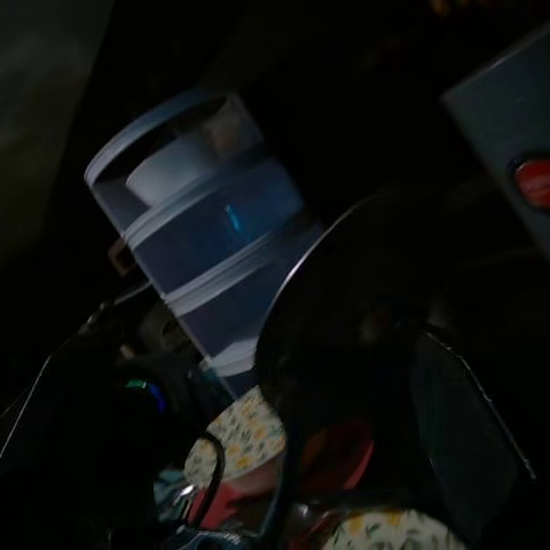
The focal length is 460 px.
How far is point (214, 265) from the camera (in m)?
0.57
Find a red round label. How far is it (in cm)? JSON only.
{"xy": [549, 183], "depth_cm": 28.5}
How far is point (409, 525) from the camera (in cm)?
29.6
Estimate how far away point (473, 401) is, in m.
0.07
